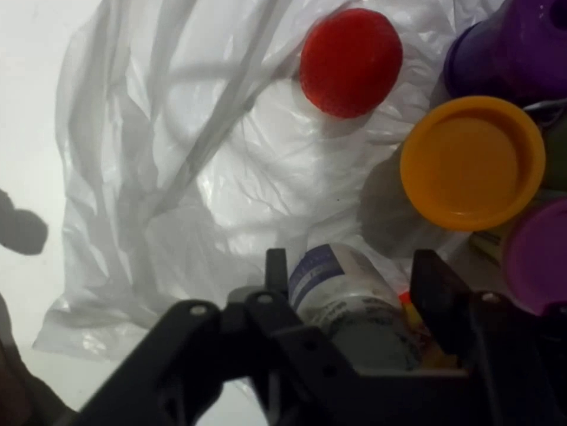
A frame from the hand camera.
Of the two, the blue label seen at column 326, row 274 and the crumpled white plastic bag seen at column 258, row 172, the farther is the crumpled white plastic bag.
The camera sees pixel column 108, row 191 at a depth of 16 centimeters.
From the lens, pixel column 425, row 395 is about 9 centimeters away.
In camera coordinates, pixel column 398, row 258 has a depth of 23 centimeters.
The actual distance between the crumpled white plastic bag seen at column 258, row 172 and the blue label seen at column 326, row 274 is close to 7 centimeters.
